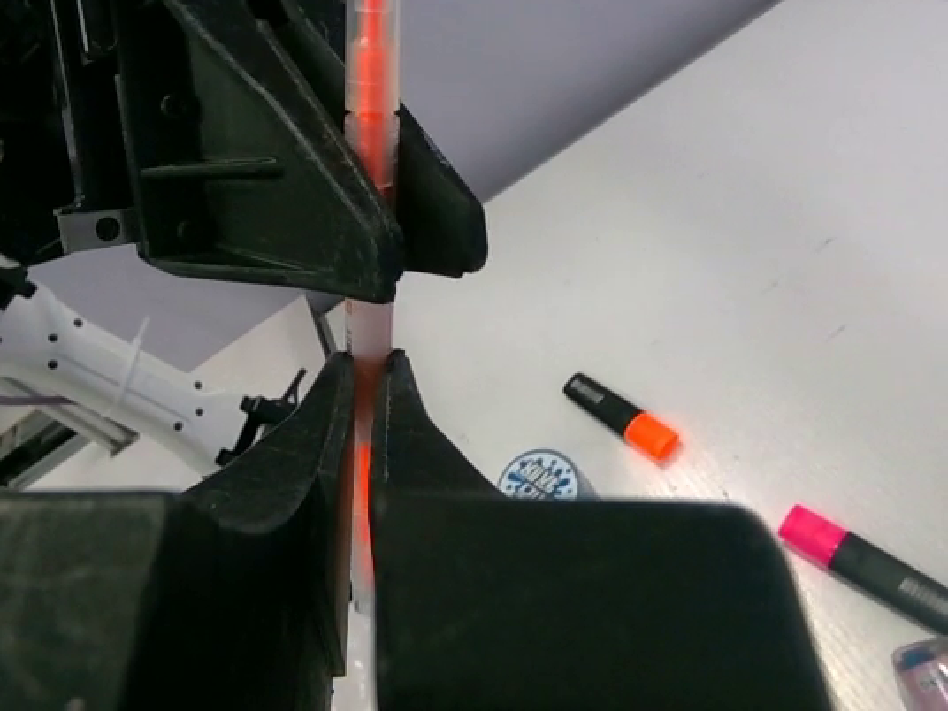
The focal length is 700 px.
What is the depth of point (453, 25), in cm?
73.6
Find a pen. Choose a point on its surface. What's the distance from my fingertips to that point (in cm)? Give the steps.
Where the fingertips would meet: at (369, 370), depth ≈ 14.9 cm
Pen: at (879, 573), depth ≈ 40.1 cm
Ahead = object depth - fingertip depth = 40.1 - 14.9 = 25.2 cm
Right of the fingertips ≈ 28.8 cm
Down from the fingertips ≈ 15.2 cm
Straight-line distance = √(ahead² + right² + down²) = √(25.2² + 28.8² + 15.2²) = 41.2 cm
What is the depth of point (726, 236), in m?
0.618
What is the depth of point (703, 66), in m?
0.774
